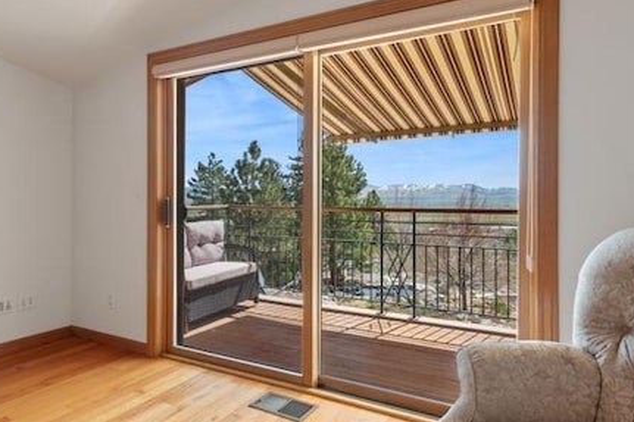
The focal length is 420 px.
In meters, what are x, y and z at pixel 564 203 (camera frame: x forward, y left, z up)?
(1.69, -1.02, 0.03)

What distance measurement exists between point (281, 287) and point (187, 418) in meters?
0.88

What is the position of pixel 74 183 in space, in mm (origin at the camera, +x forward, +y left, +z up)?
(3381, 1903, 225)

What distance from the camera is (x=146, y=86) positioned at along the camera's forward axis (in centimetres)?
294

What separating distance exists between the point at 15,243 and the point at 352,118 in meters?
2.53

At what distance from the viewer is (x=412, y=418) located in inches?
81.6

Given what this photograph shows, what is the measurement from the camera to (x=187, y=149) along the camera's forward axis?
297 cm

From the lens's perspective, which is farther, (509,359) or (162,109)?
(162,109)

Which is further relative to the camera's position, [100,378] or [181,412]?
[100,378]

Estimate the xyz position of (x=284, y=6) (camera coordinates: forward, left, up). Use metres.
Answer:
(2.33, 0.18, 1.15)

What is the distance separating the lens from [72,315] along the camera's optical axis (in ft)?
11.2

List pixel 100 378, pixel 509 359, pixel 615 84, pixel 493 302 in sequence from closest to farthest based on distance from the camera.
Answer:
pixel 509 359 → pixel 615 84 → pixel 100 378 → pixel 493 302

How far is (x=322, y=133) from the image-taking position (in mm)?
2460

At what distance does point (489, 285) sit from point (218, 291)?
203cm

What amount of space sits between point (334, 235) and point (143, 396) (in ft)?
4.65

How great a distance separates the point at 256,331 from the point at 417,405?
1.20 m

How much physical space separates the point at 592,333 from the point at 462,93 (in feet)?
5.77

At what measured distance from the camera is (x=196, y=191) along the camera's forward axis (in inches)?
117

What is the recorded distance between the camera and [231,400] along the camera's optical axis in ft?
7.55

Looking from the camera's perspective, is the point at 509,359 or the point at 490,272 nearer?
the point at 509,359

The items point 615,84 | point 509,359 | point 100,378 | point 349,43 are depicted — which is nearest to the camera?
point 509,359

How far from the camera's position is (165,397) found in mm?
2354

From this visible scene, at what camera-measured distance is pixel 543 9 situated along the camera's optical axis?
168 cm
